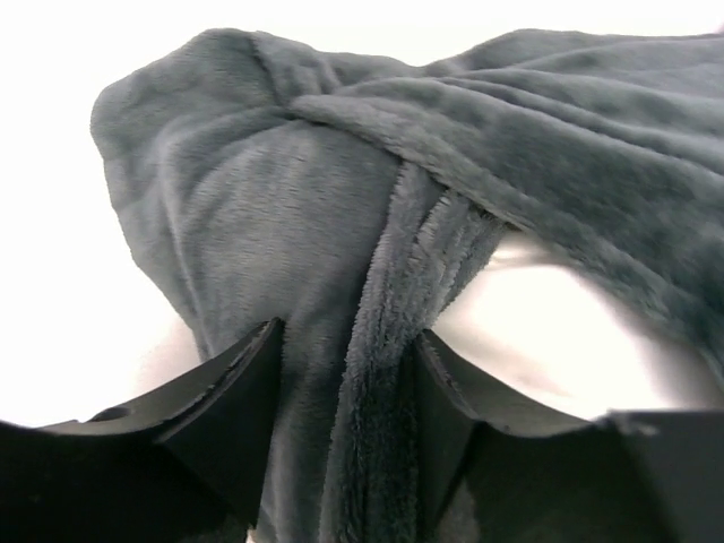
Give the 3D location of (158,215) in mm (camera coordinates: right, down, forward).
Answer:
(-74, -23, 164)

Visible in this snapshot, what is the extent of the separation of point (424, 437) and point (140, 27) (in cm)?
24.4

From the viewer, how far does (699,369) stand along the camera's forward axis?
15.2cm

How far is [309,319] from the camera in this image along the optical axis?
0.14 meters

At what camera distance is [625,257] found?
15.3 centimetres

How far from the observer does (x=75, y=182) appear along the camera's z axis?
21.4 cm

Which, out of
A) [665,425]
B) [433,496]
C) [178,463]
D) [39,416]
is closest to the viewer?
[665,425]

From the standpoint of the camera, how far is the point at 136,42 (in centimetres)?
22.7

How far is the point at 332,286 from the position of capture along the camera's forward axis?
137 millimetres

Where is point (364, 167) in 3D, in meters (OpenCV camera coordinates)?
(0.002, -0.037, 0.152)

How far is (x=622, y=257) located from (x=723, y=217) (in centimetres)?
3.3

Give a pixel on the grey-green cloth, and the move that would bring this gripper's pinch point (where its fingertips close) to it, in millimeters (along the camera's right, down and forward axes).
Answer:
(385, 294), offset (12, -12, -21)

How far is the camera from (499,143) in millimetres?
157

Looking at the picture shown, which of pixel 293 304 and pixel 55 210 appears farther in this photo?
pixel 55 210

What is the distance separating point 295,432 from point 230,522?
0.04 meters

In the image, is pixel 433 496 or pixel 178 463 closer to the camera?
pixel 178 463

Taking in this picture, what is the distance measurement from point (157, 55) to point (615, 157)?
0.22 meters

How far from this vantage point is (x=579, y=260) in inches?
6.11
